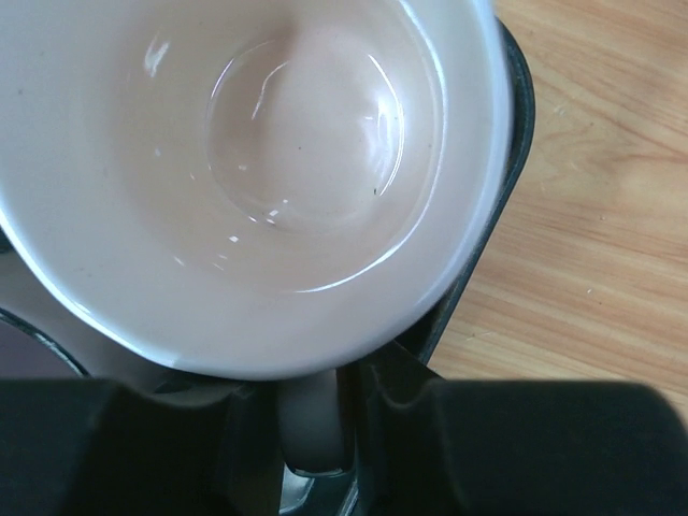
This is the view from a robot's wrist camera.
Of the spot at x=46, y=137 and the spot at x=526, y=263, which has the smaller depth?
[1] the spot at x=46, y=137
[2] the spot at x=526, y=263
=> [1]
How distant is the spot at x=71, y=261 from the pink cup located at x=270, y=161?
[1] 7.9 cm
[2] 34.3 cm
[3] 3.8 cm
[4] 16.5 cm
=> [1]
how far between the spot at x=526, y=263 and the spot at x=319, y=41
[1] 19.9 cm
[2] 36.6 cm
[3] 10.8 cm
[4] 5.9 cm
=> [3]
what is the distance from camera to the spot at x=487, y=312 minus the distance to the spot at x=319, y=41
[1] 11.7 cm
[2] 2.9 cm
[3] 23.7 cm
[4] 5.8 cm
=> [2]
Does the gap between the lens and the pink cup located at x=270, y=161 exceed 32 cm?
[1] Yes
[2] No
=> [2]
